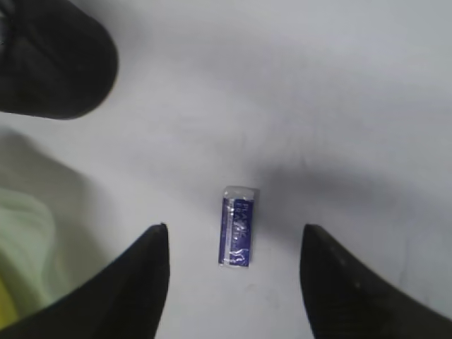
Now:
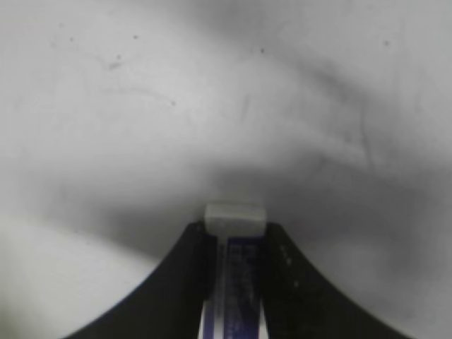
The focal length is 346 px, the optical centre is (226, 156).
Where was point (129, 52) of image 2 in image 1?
[199, 115]
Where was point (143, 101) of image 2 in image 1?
[202, 136]
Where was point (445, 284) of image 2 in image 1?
[348, 240]
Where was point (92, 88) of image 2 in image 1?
[180, 130]
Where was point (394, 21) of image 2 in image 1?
[312, 108]
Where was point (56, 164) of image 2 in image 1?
[157, 164]
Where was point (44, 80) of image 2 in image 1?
[159, 125]
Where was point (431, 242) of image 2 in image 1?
[338, 214]
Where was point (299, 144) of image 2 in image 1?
[272, 160]
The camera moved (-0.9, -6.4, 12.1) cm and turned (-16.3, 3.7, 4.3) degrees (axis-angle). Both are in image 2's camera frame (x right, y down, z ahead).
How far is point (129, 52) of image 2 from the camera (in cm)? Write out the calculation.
Match in image 1: (199, 115)
Lens distortion: small
With the camera's turn undone = (199, 115) rotated by (16.3, -3.7, -4.3) degrees = (166, 11)
Shift in y = 11 - 52 = -41 px
Pixels from centre = 11 - 156 = -145 px
Depth = (focal length · move down - pixels from centre · move ahead) / shift = (346 · (-6.4) - (-145) · 12.1) / (-41) = (-2214.4 - (-1754.5)) / (-41) = -459.9 / (-41) = 11.2 cm
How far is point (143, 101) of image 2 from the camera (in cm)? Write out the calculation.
Match in image 1: (202, 136)
Lens distortion: small
With the camera's turn undone = (202, 136) rotated by (16.3, -3.7, -4.3) degrees = (172, 35)
Shift in y = 35 - 101 = -66 px
Pixels from centre = 35 - 156 = -121 px
Depth = (focal length · move down - pixels from centre · move ahead) / shift = (346 · (-6.4) - (-121) · 12.1) / (-66) = (-2214.4 - (-1464.1)) / (-66) = -750.3 / (-66) = 11.4 cm
